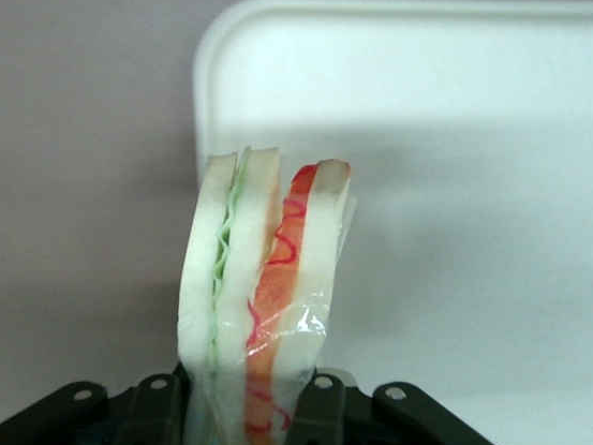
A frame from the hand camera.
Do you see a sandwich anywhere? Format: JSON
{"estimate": true}
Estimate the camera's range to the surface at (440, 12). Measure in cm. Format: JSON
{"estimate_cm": 18.7}
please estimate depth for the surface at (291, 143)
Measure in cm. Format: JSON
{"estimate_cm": 20.2}
